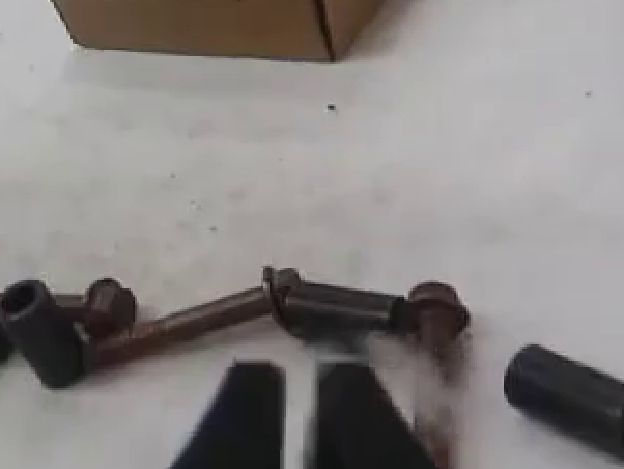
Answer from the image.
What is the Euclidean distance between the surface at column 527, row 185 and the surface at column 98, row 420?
154 mm
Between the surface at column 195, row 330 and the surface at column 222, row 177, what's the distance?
78 mm
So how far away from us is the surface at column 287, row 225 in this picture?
350 mm
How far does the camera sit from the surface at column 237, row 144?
393 mm
